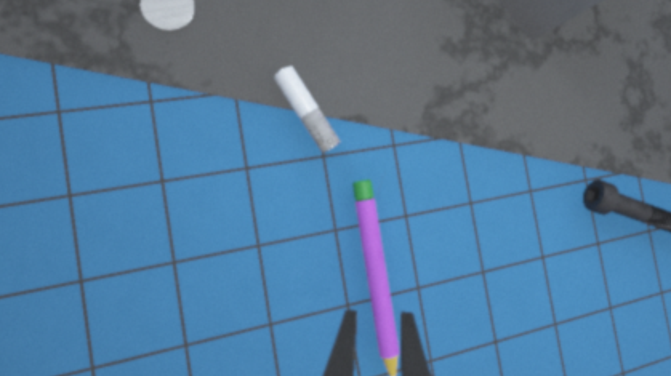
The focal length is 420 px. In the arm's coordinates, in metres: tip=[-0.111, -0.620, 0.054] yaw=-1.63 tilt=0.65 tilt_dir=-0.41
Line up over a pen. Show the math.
Pen: pixel (377, 274)
Where the gripper would land if lowered straight down: (338, 266)
Offset right in the picture ~ 0.017 m
Offset up in the picture ~ -0.002 m
Picture right, in the arm's axes = (cos(yaw), sin(yaw)) = (cos(-1.63), sin(-1.63)) = (-0.059, -0.998)
Picture up, in the arm's axes = (-sin(yaw), cos(yaw)) = (0.998, -0.059)
Move = offset right * picture right + offset up * picture up = 0.017 * (-0.059, -0.998) + (-0.002) * (0.998, -0.059) = (-0.003, -0.017) m
New position = tip + move = (-0.111, -0.620) + (-0.003, -0.017) = (-0.114, -0.637) m
Length of the move = sqrt((-0.003)**2 + (-0.017)**2) = 0.017 m
Already lined up (within 0.02 m)? 0.017 < 0.02, so yes
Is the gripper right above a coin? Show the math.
Coin: pixel (167, 7)
Where the gripper would land if lowered straight down: (338, 266)
Offset right in the picture ~ -0.085 m
Offset up in the picture ~ 0.122 m
Picture right, in the arm's axes = (cos(yaw), sin(yaw)) = (cos(-1.63), sin(-1.63)) = (-0.059, -0.998)
Picture up, in the arm's axes = (-sin(yaw), cos(yaw)) = (0.998, -0.059)
Move = offset right * picture right + offset up * picture up = -0.085 * (-0.059, -0.998) + 0.122 * (0.998, -0.059) = (0.127, 0.078) m
New position = tip + move = (-0.111, -0.620) + (0.127, 0.078) = (0.016, -0.542) m
Length of the move = sqrt(0.127**2 + 0.078**2) = 0.149 m
Lined up (within 0.02 m)? 0.149 >= 0.02, so no
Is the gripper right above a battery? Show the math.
Battery: pixel (306, 109)
Where the gripper would land if lowered straight down: (338, 266)
Offset right in the picture ~ -0.020 m
Offset up in the picture ~ 0.076 m
Picture right, in the arm's axes = (cos(yaw), sin(yaw)) = (cos(-1.63), sin(-1.63)) = (-0.059, -0.998)
Picture up, in the arm's axes = (-sin(yaw), cos(yaw)) = (0.998, -0.059)
Move = offset right * picture right + offset up * picture up = -0.020 * (-0.059, -0.998) + 0.076 * (0.998, -0.059) = (0.077, 0.015) m
New position = tip + move = (-0.111, -0.620) + (0.077, 0.015) = (-0.034, -0.605) m
Length of the move = sqrt(0.077**2 + 0.015**2) = 0.078 m
Lined up (within 0.02 m)? 0.078 >= 0.02, so no
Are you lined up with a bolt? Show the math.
Bolt: pixel (614, 202)
Where the gripper would land if lowered straight down: (338, 266)
Offset right in the picture ~ 0.147 m
Offset up in the picture ~ 0.035 m
Picture right, in the arm's axes = (cos(yaw), sin(yaw)) = (cos(-1.63), sin(-1.63)) = (-0.059, -0.998)
Picture up, in the arm's axes = (-sin(yaw), cos(yaw)) = (0.998, -0.059)
Move = offset right * picture right + offset up * picture up = 0.147 * (-0.059, -0.998) + 0.035 * (0.998, -0.059) = (0.026, -0.149) m
New position = tip + move = (-0.111, -0.620) + (0.026, -0.149) = (-0.085, -0.769) m
Length of the move = sqrt(0.026**2 + (-0.149)**2) = 0.151 m
Lined up (within 0.02 m)? 0.151 >= 0.02, so no
